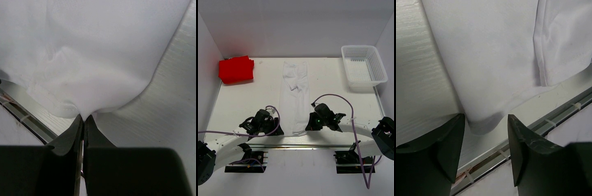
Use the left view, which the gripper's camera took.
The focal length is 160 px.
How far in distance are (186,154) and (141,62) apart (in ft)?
0.27

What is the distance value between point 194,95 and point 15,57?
0.658ft

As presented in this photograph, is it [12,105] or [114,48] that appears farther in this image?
[12,105]

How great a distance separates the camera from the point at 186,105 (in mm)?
117

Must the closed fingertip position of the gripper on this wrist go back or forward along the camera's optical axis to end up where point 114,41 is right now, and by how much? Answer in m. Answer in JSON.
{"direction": "back", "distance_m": 0.025}

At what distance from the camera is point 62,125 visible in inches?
8.21

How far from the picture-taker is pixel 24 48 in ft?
0.62

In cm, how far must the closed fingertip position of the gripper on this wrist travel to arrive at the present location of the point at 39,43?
9.6

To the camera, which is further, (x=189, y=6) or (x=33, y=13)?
(x=33, y=13)

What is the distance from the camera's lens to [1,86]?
265mm

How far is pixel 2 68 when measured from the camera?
0.723ft

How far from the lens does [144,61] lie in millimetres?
119

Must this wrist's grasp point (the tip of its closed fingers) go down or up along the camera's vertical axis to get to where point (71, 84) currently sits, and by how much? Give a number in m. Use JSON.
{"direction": "up", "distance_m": 0.032}

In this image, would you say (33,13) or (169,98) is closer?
(169,98)

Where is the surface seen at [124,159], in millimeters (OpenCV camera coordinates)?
(5, 12, 32)

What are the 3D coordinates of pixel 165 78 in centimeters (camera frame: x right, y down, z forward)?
(4.9, -1.4, 11.8)

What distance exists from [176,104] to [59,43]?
11.7cm

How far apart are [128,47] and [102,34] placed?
24 mm

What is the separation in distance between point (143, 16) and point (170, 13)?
17 mm

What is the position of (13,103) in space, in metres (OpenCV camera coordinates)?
(-0.145, 0.009, 0.268)

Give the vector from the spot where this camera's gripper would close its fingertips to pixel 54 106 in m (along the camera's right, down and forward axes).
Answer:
(-0.037, -0.009, 0.026)

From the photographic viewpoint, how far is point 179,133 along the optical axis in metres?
0.13

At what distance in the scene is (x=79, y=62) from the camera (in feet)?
0.49

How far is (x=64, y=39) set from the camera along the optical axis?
0.15 m

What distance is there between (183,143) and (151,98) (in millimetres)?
44

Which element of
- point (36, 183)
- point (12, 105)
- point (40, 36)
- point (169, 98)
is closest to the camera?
point (36, 183)

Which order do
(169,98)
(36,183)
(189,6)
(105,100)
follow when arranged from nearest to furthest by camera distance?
(36,183) → (189,6) → (169,98) → (105,100)
